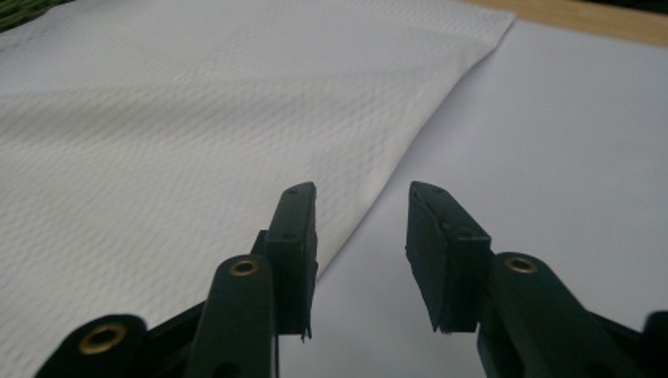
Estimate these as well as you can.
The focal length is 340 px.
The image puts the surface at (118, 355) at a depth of 5.2 cm.
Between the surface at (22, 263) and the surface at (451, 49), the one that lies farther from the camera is the surface at (451, 49).
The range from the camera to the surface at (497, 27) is 30.2 cm.
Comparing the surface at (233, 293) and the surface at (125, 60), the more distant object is the surface at (125, 60).
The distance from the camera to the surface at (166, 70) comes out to 28.0 cm.
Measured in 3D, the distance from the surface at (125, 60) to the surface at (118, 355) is 31.2 cm.
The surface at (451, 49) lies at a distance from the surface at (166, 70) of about 23.6 cm.
